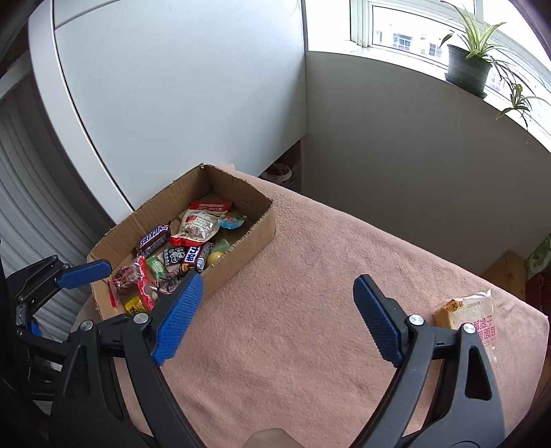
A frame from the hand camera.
Tell me the distance between pixel 454,182 and pixel 170,62. Measure in cm.
=> ~81 cm.
pixel 302,272 further from lens than pixel 378,96
Write 1 for yes and 0 for no.
=> 0
Tell me the distance between the camera and pixel 454,182. Measure in cm.
=> ~51 cm.
Estimate the true distance between pixel 442,270 and pixel 345,364. Measure in cm.
=> ~20 cm.
How much distance separates the camera from pixel 324,254, in cm?
=> ~28 cm.
